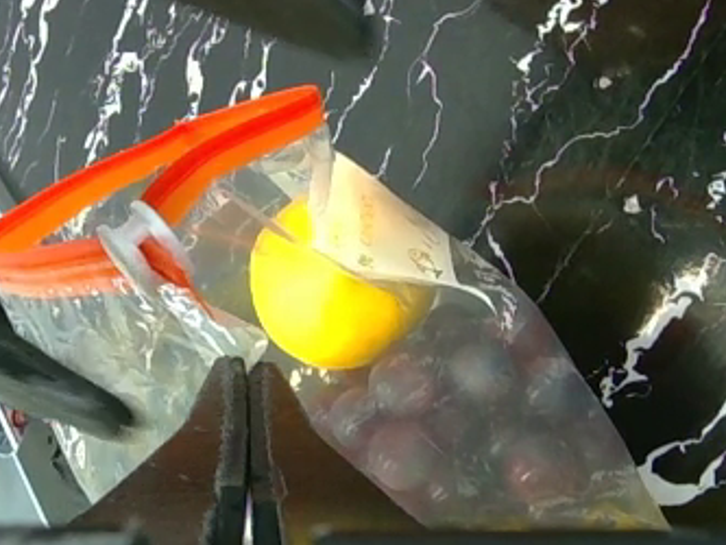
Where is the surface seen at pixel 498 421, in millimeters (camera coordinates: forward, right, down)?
(276, 42, 47)

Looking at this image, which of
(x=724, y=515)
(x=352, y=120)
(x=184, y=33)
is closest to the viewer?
(x=724, y=515)

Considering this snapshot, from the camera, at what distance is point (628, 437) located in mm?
321

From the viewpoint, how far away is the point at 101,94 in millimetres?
587

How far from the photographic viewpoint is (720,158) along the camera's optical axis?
305mm

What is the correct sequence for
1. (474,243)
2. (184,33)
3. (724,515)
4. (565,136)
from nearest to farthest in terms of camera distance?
(724,515) < (565,136) < (474,243) < (184,33)

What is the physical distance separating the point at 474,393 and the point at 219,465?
0.188m

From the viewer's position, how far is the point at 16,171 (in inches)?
26.66

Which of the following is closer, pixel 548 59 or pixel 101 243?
pixel 101 243

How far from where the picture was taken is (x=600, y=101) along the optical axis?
0.335 metres

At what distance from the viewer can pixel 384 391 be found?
0.874 ft

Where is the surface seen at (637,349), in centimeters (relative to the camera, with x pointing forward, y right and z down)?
(32.2, 9.8, 2.8)

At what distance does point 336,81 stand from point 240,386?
32.4 cm

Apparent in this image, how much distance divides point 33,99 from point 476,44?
1.400 feet

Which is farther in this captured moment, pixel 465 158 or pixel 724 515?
pixel 465 158

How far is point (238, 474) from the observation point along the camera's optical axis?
9.2 centimetres

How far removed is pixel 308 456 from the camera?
3.86 inches

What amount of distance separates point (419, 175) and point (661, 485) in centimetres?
16.3

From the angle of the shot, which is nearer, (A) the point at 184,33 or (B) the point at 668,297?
(B) the point at 668,297

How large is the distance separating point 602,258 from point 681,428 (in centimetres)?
6.6

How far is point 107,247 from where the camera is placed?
0.139 metres

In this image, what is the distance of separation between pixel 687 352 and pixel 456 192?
117 mm

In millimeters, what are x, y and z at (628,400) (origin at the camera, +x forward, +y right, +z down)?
(322, 95, 46)
